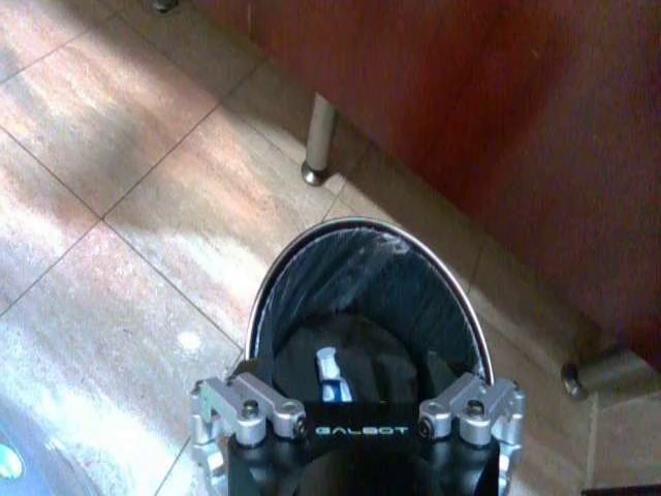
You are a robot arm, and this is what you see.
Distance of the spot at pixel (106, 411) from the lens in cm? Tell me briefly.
It's about 47.9 centimeters away.
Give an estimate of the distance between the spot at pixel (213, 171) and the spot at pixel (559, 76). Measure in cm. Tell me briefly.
Just about 57.2 centimeters.
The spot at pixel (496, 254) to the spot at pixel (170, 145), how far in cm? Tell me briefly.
My estimate is 70.7 centimeters.
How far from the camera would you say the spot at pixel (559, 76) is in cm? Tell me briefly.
Approximately 34.8 centimeters.
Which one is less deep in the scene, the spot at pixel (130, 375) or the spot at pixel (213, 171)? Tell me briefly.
The spot at pixel (130, 375) is in front.
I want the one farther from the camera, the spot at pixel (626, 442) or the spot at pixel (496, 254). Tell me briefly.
That's the spot at pixel (496, 254).
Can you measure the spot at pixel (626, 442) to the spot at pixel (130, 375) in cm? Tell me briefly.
Best guess: 80.4 centimeters.
